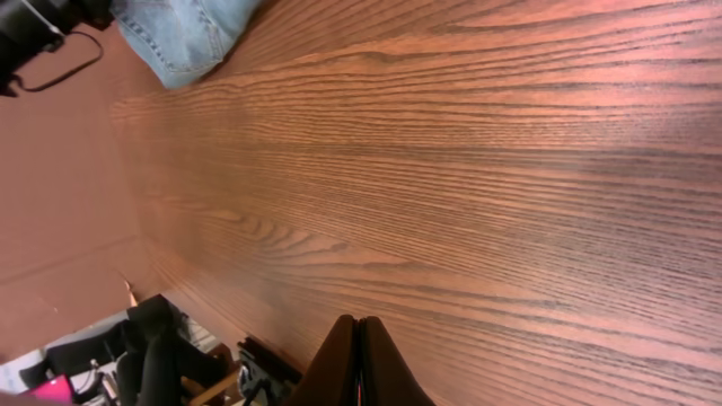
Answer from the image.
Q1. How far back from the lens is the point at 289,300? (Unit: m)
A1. 0.436 m

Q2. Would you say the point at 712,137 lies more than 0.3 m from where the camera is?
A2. no

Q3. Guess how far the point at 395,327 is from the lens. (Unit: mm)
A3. 322 mm

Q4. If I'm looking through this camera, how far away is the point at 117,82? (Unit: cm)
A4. 63.9 cm

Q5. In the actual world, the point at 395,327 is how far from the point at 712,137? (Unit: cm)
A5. 24.7 cm

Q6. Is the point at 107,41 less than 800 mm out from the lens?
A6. yes

